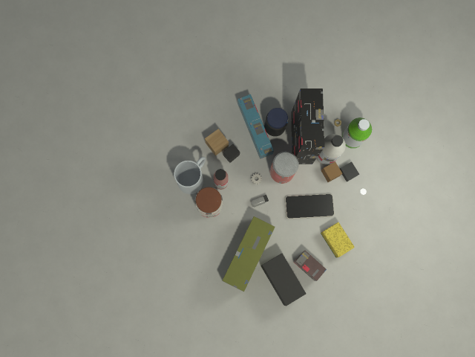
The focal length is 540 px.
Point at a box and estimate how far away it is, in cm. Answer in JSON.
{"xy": [309, 265], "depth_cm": 154.5}
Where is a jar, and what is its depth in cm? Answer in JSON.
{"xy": [276, 122], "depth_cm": 157.3}
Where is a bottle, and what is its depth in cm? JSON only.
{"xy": [332, 149], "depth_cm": 151.5}
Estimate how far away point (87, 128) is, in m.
1.66
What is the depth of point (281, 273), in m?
1.52
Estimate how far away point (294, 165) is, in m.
1.53
